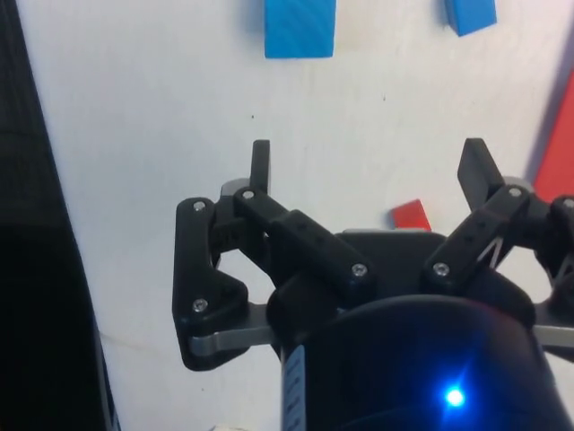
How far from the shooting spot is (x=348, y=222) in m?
0.55

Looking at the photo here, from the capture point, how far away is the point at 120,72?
0.46 m

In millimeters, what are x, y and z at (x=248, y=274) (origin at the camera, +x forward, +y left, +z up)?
(599, 44, -54)

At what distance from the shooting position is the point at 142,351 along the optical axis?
2.220 feet

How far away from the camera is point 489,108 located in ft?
1.56

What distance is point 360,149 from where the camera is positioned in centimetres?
50.1

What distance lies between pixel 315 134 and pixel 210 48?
0.12 meters

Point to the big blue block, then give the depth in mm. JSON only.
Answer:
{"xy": [300, 27], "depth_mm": 382}

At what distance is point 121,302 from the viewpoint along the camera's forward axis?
624 millimetres

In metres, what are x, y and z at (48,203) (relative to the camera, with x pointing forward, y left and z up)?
(1.469, 0.641, 0.058)

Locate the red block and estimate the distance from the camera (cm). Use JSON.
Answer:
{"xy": [412, 216], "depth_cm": 53.0}

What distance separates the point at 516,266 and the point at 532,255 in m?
0.02

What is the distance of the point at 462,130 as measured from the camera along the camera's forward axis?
489 mm

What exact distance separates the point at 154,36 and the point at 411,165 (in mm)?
252

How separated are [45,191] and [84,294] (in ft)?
3.09

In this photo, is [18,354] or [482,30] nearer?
[482,30]

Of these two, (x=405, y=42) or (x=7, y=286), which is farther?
(x=7, y=286)

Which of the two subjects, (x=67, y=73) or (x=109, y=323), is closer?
(x=67, y=73)

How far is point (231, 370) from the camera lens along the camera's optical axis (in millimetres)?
701
